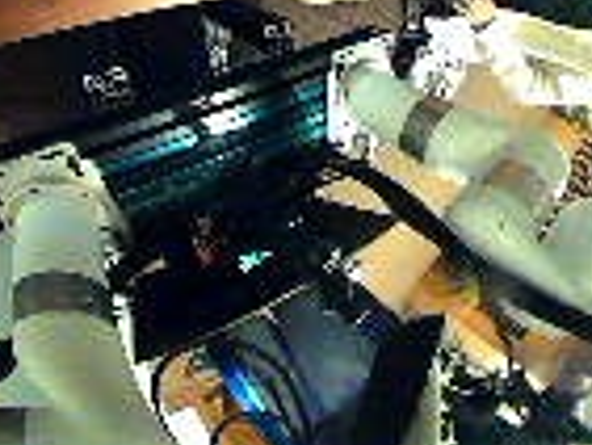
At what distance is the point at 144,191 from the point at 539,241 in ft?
1.414

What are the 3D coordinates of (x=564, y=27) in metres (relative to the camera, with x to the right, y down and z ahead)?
(0.854, -0.471, 0.668)

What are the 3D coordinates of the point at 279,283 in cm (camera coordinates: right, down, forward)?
(-1.9, 7.4, 41.1)

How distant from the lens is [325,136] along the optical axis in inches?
19.72

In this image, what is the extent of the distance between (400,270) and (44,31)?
156.89 inches

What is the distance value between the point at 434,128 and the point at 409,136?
3.5cm

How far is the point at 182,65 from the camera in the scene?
24.40 inches

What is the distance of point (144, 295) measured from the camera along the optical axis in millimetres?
465

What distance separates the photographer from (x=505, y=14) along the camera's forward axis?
2.348 feet

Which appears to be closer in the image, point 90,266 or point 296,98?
point 90,266

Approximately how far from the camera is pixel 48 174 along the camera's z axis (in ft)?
0.964

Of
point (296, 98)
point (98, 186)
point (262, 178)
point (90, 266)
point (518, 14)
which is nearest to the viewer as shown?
point (90, 266)

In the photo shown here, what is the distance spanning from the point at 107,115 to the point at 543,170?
1.546ft

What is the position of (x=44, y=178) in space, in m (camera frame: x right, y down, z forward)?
(-0.262, -0.015, 0.292)

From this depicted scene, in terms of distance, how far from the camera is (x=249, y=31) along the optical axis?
15.02 inches

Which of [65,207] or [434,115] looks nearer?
[65,207]

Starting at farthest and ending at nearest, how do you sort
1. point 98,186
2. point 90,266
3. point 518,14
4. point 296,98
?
point 518,14 > point 296,98 > point 98,186 > point 90,266

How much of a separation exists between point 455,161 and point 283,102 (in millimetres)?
231

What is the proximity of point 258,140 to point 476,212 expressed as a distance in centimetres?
28.2

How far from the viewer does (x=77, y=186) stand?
0.314 m

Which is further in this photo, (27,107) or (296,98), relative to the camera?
(27,107)

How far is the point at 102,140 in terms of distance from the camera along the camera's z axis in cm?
31.0

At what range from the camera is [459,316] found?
455.8 centimetres
